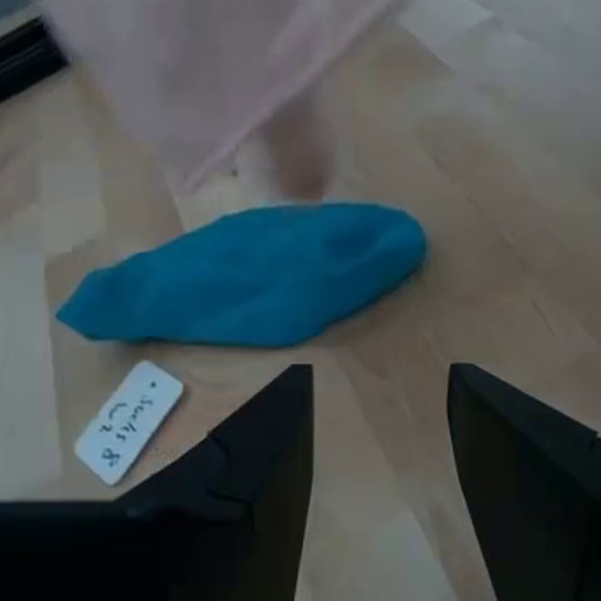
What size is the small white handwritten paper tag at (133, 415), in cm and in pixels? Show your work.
Actual span: about 5.3 cm
Edge pixels: (90, 469), (166, 374)
Apparent span = sqrt((166 - 90)^2 + (469 - 374)^2) = 122 px
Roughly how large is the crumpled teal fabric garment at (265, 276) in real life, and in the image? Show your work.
Actual span: about 16.3 cm
Edge pixels: (75, 288), (416, 268)
Apparent span = sqrt((416 - 75)^2 + (288 - 268)^2) = 342 px
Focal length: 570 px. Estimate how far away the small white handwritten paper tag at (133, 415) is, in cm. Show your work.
Depth = focal length * actual span / apparent span = 570 * 5.3 / 122 = 24.8 cm
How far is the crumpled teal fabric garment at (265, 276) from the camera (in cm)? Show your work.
Depth = focal length * actual span / apparent span = 570 * 16.3 / 342 = 27.2 cm
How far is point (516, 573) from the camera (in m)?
0.078
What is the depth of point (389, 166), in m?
0.298
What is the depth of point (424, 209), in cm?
27.4
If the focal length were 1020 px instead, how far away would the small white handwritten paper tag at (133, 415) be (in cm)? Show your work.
Depth = focal length * actual span / apparent span = 1020 * 5.3 / 122 = 44.3 cm
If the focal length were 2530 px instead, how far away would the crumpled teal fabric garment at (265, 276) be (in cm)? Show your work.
Depth = focal length * actual span / apparent span = 2530 * 16.3 / 342 = 120.6 cm
